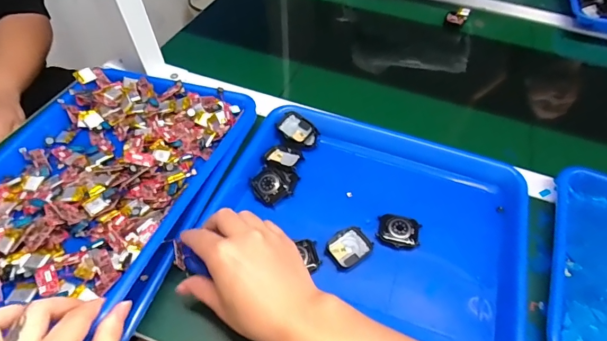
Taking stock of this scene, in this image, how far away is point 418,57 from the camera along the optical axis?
2.710 feet

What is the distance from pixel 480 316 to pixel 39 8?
2.829 ft

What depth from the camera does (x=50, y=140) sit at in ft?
1.615

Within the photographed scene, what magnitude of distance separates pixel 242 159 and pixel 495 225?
0.308 metres

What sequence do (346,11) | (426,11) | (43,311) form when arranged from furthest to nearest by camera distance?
(346,11)
(426,11)
(43,311)

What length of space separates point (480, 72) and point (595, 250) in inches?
29.37

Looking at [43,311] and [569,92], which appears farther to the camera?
[569,92]

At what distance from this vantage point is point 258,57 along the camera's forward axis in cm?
68.2

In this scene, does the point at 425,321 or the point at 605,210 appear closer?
the point at 425,321

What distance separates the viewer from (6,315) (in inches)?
11.24

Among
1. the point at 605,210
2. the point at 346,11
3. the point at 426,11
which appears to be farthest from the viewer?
the point at 346,11

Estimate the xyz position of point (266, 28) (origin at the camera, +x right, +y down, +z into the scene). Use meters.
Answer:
(-0.084, -0.338, 0.907)

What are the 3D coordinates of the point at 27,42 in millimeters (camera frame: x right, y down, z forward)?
(-463, -218, 681)

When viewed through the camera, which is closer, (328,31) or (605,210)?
(605,210)

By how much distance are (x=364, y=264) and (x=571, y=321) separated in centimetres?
20.6

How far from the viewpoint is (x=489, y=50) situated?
95.9 centimetres

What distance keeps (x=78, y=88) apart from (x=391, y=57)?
2.050 ft

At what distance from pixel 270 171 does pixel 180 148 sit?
0.371ft

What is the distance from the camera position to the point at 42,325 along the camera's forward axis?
0.283m

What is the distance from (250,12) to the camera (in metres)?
0.853

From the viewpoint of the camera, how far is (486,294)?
15.08 inches

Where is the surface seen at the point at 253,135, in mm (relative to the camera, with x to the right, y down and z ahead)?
(-61, -45, 488)

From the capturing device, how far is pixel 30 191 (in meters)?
0.446
